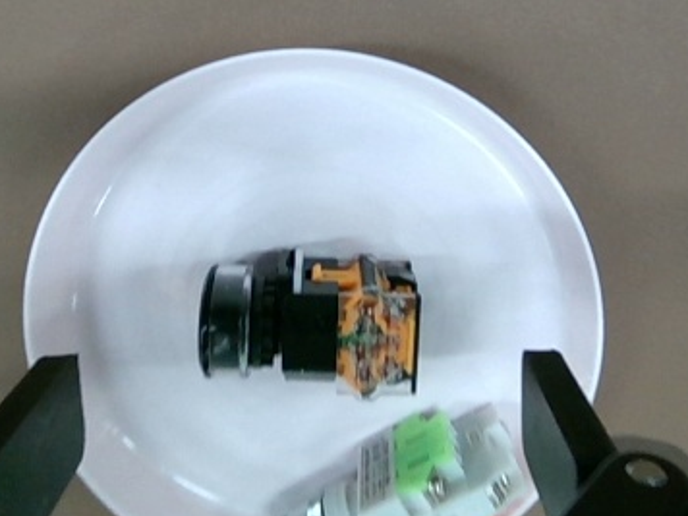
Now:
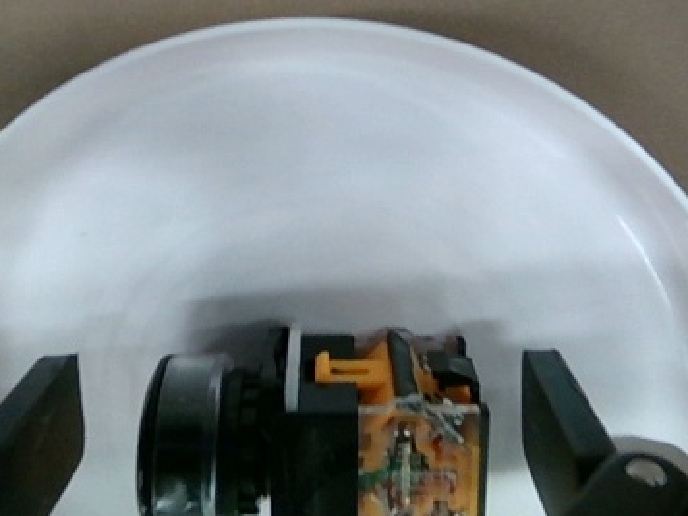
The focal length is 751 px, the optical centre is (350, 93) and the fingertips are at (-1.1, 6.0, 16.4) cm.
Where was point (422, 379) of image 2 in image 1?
[380, 281]
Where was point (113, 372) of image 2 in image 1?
[175, 281]
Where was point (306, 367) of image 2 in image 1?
[306, 271]
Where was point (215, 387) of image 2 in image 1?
[247, 285]
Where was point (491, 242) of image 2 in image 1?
[430, 199]
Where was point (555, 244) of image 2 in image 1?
[472, 201]
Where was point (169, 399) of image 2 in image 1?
[219, 289]
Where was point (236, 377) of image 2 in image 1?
[261, 277]
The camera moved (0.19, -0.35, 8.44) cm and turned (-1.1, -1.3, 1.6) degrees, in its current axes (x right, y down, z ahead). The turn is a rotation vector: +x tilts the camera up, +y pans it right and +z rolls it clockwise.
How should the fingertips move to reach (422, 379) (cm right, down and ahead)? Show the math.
In image 1: (380, 281)
Lens distortion: small
With the camera's turn undone = (380, 281) rotated by (1.1, 1.3, -1.6) degrees = (402, 265)
Shift in y = 265 - 379 = -114 px
Pixels from centre = 265 - 93 = 172 px
Depth = (focal length × move down - pixels from centre × move ahead) / shift = (751 × (-0.35) - 172 × 8.44) / (-114) = (-262.85 - 1451.68) / (-114) = -1714.53 / (-114) = 15.0 cm
Right of the camera = (x - centre x) × depth / focal length = (422 - 350) × 15.0 / 751 = 1.4 cm
Down from the camera = (y - centre y) × depth / focal length = (379 - 93) × 15.0 / 751 = 5.7 cm
From the fingertips = (right, down, depth) - fingertips = (1.4, 5.7, 15.0) - (-1.1, 6.0, 16.4) = (2.5, -0.3, -1.4) cm
Would the fingertips close on that exact spot? maybe
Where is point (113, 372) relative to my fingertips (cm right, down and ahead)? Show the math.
In image 1: (175, 281)
Lens distortion: small
With the camera's turn undone = (175, 281) rotated by (1.1, 1.3, -1.6) degrees = (199, 269)
Shift in y = 269 - 372 = -103 px
Pixels from centre = 269 - 93 = 176 px
Depth = (focal length × move down - pixels from centre × move ahead) / shift = (751 × (-0.35) - 176 × 8.44) / (-103) = (-262.85 - 1485.44) / (-103) = -1748.29 / (-103) = 17.0 cm
Right of the camera = (x - centre x) × depth / focal length = (113 - 350) × 17.0 / 751 = -5.4 cm
Down from the camera = (y - centre y) × depth / focal length = (372 - 93) × 17.0 / 751 = 6.3 cm
From the fingertips = (right, down, depth) - fingertips = (-5.4, 6.3, 17.0) - (-1.1, 6.0, 16.4) = (-4.3, 0.3, 0.6) cm
Would the fingertips close on that exact spot? maybe
